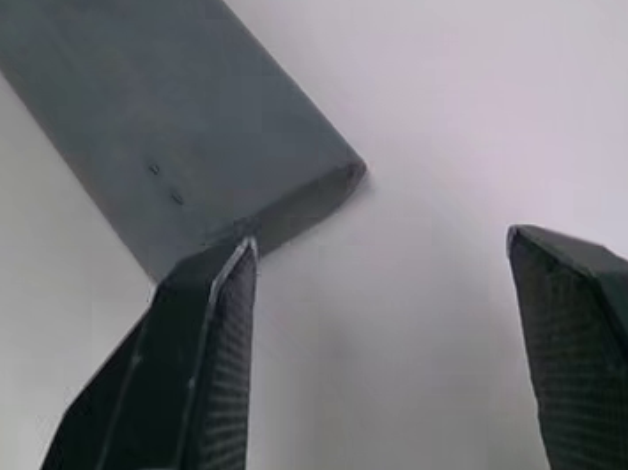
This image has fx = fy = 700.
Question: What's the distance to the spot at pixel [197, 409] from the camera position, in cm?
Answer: 6.5

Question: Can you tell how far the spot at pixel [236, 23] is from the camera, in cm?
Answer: 19.0

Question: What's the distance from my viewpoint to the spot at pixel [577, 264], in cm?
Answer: 7.9

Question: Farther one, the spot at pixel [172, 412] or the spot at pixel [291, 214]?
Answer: spot at pixel [291, 214]

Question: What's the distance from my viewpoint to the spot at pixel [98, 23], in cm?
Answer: 17.5

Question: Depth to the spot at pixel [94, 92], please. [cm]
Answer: 16.9

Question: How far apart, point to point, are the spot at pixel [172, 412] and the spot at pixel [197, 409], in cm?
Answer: 0.3

